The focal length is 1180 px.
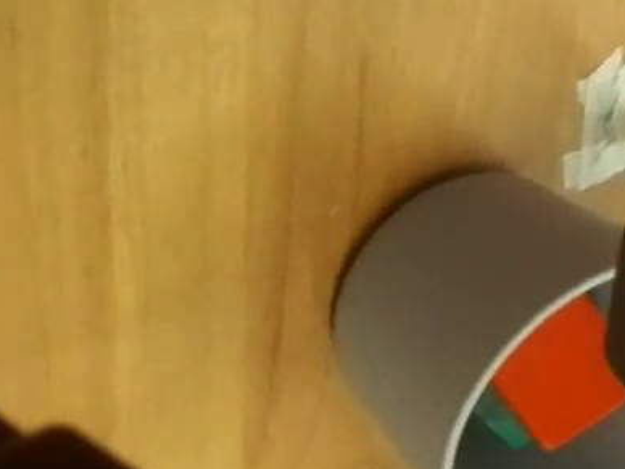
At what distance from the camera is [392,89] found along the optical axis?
0.30 meters

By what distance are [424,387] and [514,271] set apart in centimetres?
3.4

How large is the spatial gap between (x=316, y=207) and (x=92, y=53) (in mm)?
82

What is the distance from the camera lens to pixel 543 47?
317mm

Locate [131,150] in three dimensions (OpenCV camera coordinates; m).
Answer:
(-0.041, -0.019, 0.263)

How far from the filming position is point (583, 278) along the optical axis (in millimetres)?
275

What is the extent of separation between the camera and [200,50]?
0.851 feet

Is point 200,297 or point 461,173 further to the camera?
point 461,173

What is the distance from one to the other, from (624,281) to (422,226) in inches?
5.37

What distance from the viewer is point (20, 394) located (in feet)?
0.93

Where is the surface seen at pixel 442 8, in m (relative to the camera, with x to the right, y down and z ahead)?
(0.030, -0.055, 0.292)

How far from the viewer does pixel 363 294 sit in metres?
0.31

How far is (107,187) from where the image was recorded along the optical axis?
0.868ft

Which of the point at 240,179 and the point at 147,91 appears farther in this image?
the point at 240,179

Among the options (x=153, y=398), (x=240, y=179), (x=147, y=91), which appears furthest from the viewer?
(x=153, y=398)

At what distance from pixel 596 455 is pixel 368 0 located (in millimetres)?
138

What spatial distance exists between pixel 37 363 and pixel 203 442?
63 mm

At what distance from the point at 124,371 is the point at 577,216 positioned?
0.12m

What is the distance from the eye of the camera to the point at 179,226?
283 millimetres

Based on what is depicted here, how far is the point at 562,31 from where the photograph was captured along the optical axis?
0.32 metres

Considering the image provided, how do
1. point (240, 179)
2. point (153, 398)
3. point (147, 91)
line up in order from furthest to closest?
1. point (153, 398)
2. point (240, 179)
3. point (147, 91)

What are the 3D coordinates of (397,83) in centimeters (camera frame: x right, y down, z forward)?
(2.0, -3.7, 29.7)

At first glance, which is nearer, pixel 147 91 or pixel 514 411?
pixel 147 91
